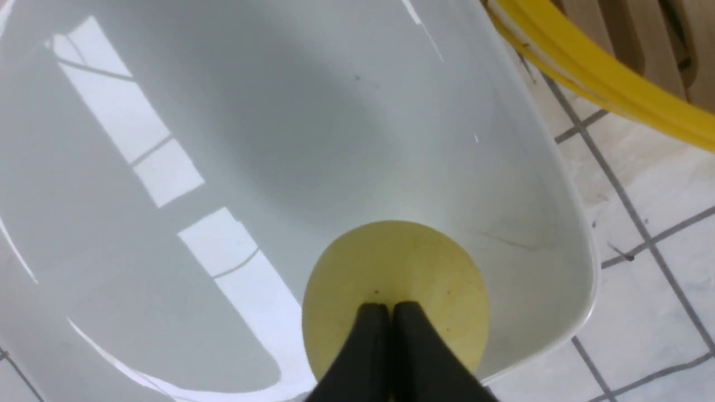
Question: how far away is the spot at (424, 117) from the camera in this shot
I need it in metres.
Answer: It's roughly 0.184 metres from the lens.

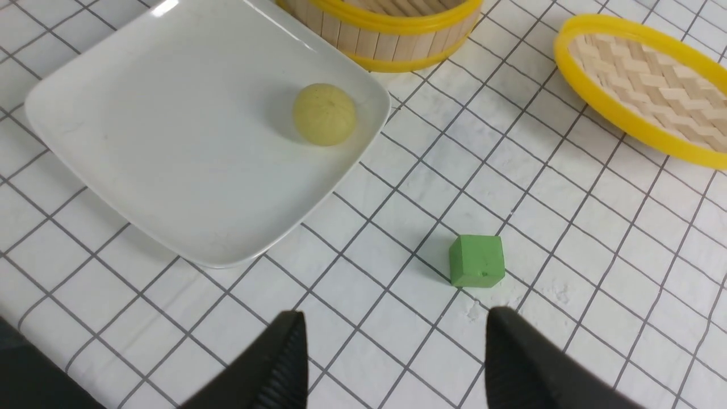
Question: how far away is the spot at (128, 314) from the camera in this shot
I need it in metres.
Answer: It's roughly 0.378 metres from the lens.

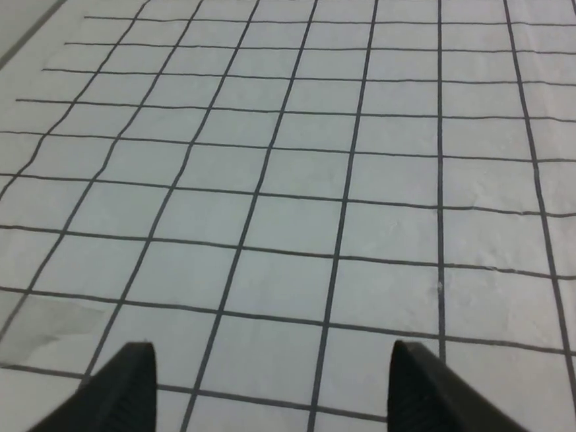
Question: how far away is the spot at (390, 72) from the camera in this shot
I need it in metres.
Answer: It's roughly 0.420 metres from the lens.

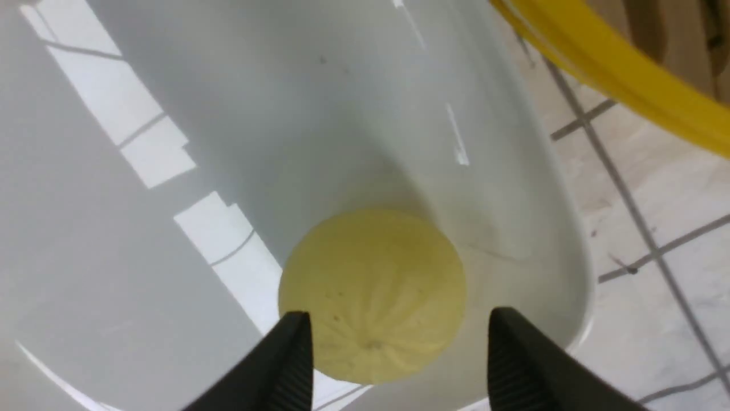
Question: how far away is the spot at (523, 342) from the camera in this shot
I need it in metres.
Answer: It's roughly 0.096 metres from the lens.

